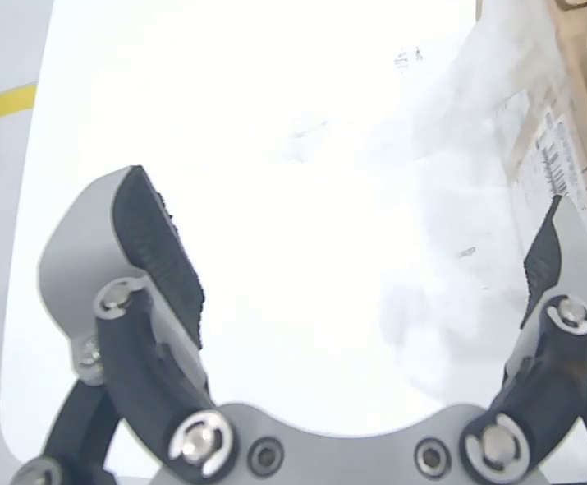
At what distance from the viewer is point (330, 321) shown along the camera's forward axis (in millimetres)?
305

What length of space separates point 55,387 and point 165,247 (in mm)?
353

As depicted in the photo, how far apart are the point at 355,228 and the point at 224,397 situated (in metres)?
0.163

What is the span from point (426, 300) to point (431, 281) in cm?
1.4

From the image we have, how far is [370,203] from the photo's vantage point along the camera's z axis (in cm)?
30.2

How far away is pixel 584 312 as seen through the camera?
0.077 metres

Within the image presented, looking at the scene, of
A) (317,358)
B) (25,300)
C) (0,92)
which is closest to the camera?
(317,358)

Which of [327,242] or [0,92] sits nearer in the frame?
[327,242]

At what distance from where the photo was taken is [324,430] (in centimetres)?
29.9

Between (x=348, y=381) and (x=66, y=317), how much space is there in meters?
0.235

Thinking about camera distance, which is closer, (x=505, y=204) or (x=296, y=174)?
(x=505, y=204)

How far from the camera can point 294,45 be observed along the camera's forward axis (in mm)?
342

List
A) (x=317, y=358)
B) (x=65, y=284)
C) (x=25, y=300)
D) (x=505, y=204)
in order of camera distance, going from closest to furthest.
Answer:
(x=65, y=284) → (x=505, y=204) → (x=317, y=358) → (x=25, y=300)

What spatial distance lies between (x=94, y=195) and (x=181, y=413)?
0.055 m

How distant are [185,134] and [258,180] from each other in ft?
0.301

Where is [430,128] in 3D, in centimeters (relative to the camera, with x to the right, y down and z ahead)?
(10.7, -8.8, 28.9)

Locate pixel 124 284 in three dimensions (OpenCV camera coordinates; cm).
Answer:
(-3.6, 0.9, 9.2)

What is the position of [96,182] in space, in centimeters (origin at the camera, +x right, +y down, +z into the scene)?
(-4.9, -1.5, 10.3)

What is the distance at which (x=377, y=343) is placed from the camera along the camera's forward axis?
29.1 cm

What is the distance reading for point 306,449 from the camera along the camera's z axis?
6.6cm

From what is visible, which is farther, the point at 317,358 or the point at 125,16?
the point at 125,16

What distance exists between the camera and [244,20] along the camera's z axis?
0.366m

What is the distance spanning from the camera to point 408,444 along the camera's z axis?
0.064 m
